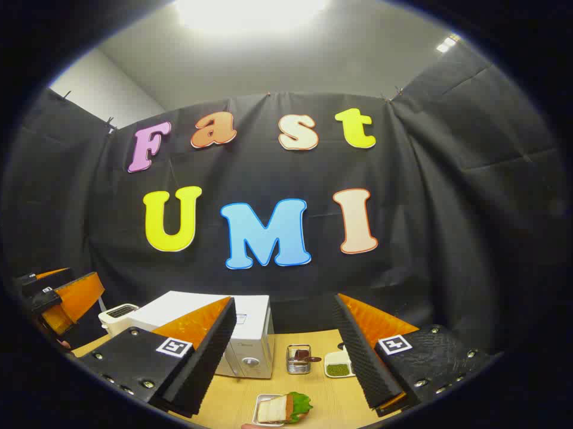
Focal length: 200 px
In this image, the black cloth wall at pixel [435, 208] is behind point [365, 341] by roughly 572 mm.
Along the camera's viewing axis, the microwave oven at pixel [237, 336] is 349 mm out.
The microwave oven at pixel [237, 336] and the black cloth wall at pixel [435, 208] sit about 888 mm from each other.
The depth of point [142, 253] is 692 mm.
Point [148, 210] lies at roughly 717 mm from the camera.
